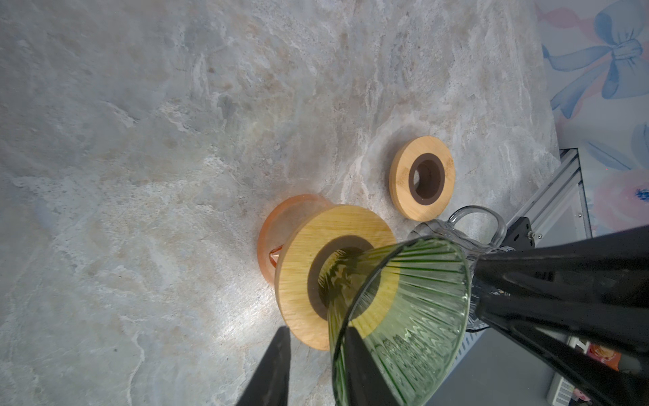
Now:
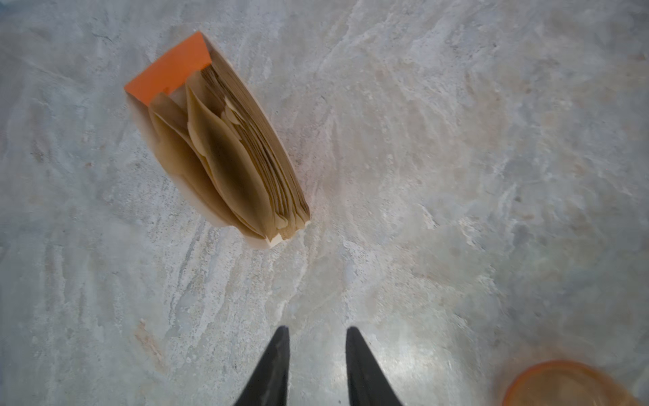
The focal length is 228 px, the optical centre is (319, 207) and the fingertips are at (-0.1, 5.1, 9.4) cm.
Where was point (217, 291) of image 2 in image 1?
out of view
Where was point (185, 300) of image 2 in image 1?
out of view
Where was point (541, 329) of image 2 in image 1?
[273, 184]
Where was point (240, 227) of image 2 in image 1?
out of view
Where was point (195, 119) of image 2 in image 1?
out of view
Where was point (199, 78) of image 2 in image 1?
out of view
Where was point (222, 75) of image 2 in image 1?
out of view
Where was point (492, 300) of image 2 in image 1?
[226, 177]
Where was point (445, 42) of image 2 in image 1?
out of view
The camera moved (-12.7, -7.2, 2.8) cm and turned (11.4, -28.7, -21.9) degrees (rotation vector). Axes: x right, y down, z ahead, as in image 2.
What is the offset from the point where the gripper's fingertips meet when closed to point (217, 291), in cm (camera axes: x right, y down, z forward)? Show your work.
In image 1: out of view, so can't triangulate
Depth ≈ 24.2 cm
Right of the camera ≈ -10.8 cm
Down from the camera ≈ 8.3 cm
From the fingertips = (right, down, depth) − fingertips = (-10.8, 8.3, 24.2) − (-0.1, 5.1, 9.4) = (-10.7, 3.2, 14.8) cm
Would closing now pinch that exact spot? no
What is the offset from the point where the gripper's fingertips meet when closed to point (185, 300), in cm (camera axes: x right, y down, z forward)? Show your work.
In image 1: out of view, so can't triangulate
Depth ≈ 24.6 cm
Right of the camera ≈ -14.5 cm
Down from the camera ≈ 9.3 cm
From the fingertips = (right, down, depth) − fingertips = (-14.5, 9.3, 24.6) − (-0.1, 5.1, 9.4) = (-14.4, 4.2, 15.2) cm
Would closing now pinch that exact spot? no
